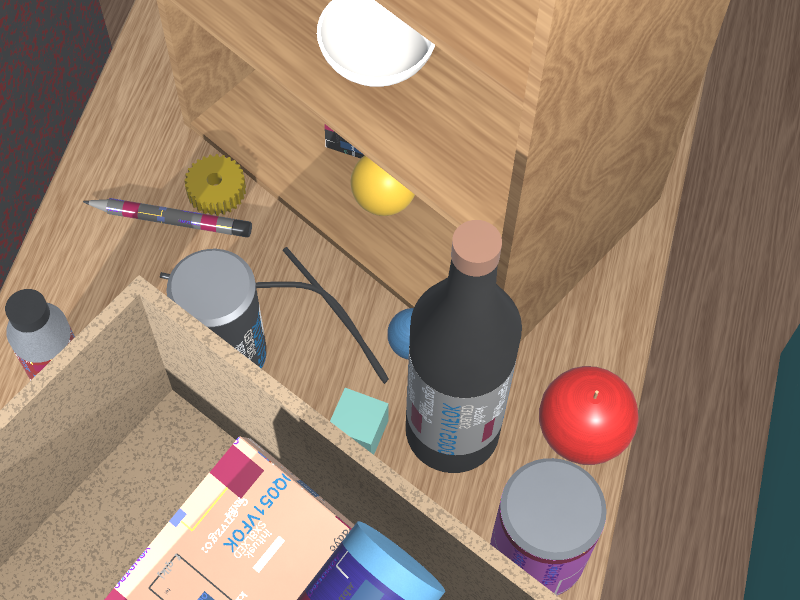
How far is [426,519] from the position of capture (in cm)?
86.8

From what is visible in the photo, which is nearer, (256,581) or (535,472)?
(256,581)

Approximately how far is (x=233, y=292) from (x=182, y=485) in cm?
16.7

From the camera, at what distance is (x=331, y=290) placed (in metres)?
1.128

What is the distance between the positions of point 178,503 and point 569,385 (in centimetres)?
31.6

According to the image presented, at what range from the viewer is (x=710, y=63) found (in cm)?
231.8

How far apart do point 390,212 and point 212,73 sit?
20.5 centimetres

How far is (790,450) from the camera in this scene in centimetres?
181.3

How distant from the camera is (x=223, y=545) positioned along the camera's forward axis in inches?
34.10

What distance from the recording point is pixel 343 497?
3.177 feet

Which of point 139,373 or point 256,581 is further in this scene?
point 139,373

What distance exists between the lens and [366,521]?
38.37 inches

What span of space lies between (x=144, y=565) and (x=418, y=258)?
1.261 feet

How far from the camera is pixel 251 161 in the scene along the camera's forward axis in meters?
1.176

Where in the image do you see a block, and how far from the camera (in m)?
(361,418), 1.035 m

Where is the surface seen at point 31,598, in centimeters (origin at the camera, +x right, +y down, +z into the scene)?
(-27.6, 22.4, 100.1)

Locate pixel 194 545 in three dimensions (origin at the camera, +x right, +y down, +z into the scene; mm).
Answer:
(-133, 159, 866)

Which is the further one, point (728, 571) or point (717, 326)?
point (717, 326)

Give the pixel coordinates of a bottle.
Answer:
(462, 356)
